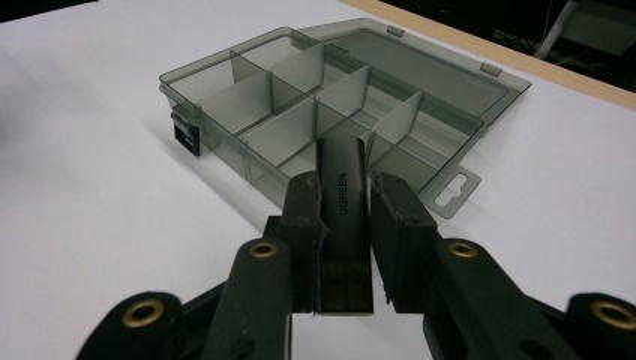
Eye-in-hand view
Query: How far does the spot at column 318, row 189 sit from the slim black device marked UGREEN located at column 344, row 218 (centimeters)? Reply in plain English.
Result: Straight line: 1.0cm.
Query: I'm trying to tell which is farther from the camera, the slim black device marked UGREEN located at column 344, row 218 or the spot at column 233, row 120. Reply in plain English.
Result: My answer is the spot at column 233, row 120.
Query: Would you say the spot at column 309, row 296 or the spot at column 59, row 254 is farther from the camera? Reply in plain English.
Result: Probably the spot at column 59, row 254.
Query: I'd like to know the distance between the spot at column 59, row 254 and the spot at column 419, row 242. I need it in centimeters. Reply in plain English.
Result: Close to 20.5cm.
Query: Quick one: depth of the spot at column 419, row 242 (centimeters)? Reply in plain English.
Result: The spot at column 419, row 242 sits about 7.2cm away.
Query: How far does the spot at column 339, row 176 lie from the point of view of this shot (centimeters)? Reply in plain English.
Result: The camera is 9.3cm from the spot at column 339, row 176.
